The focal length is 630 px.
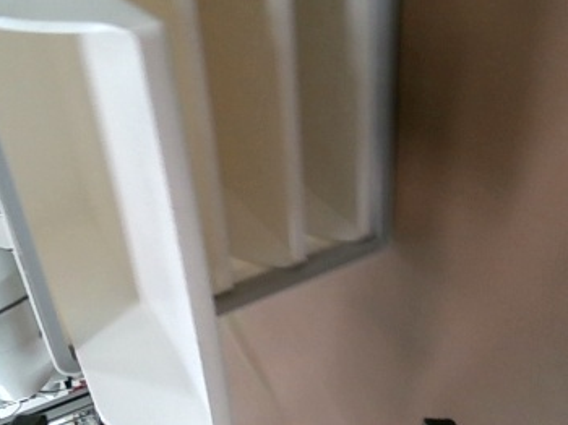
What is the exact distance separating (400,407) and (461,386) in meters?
0.123

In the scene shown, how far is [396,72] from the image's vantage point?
0.476 meters

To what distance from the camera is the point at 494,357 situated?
0.470 meters

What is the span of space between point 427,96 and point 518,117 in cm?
8.3

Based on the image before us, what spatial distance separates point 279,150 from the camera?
480mm

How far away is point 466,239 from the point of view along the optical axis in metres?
0.460

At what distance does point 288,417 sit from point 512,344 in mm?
574

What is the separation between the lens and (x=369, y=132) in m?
0.493

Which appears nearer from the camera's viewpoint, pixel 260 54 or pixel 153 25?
pixel 153 25

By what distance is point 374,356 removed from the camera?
2.118 ft

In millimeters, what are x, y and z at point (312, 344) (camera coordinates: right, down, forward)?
(35, 164, 781)

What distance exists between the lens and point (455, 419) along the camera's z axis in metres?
0.540

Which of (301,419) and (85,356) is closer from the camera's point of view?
(85,356)

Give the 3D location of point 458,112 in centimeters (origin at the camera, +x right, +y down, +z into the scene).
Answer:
(11.8, -6.8, 42.8)

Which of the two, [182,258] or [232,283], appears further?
[232,283]

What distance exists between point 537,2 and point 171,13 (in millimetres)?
214

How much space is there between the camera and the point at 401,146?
1.633 ft

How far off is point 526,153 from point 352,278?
11.12 inches

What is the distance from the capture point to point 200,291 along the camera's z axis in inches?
11.19

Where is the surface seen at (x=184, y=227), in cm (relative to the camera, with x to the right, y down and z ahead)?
(-4.3, 0.7, 27.2)

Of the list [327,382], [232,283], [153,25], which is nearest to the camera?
[153,25]

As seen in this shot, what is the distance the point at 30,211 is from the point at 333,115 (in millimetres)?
235

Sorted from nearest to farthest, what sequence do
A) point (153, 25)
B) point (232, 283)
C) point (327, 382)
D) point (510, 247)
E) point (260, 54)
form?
1. point (153, 25)
2. point (510, 247)
3. point (260, 54)
4. point (232, 283)
5. point (327, 382)
